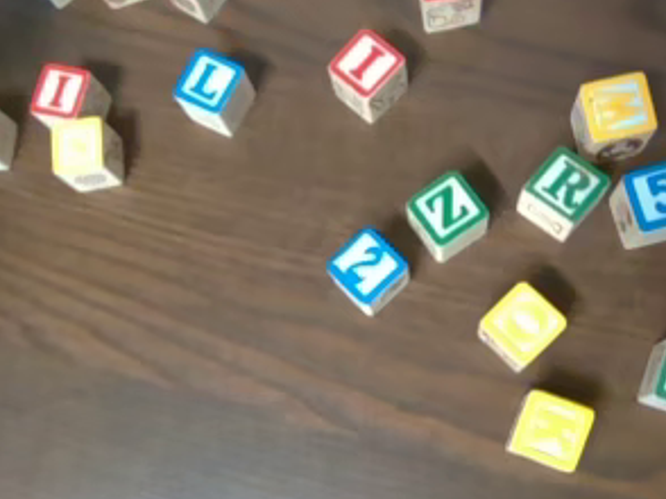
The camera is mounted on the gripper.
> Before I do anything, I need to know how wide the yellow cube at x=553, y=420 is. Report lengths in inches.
1.3 inches.
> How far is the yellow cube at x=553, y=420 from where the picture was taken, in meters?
0.338 meters.
